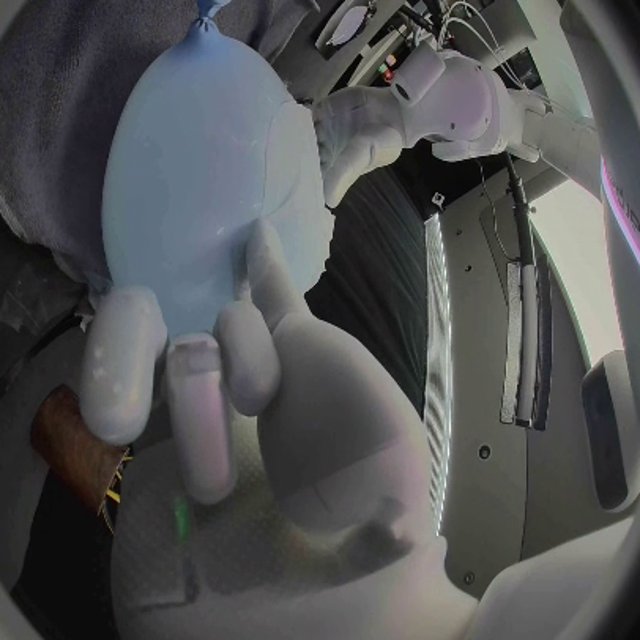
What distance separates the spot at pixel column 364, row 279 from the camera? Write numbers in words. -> One hundred twenty-nine centimetres.
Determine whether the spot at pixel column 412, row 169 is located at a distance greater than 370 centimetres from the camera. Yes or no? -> No.
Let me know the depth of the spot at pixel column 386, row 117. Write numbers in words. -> Seventeen centimetres.
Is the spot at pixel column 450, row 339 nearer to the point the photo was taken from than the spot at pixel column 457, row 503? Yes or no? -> No.
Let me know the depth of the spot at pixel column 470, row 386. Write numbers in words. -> One hundred twenty-nine centimetres.
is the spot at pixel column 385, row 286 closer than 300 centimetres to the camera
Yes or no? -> Yes.
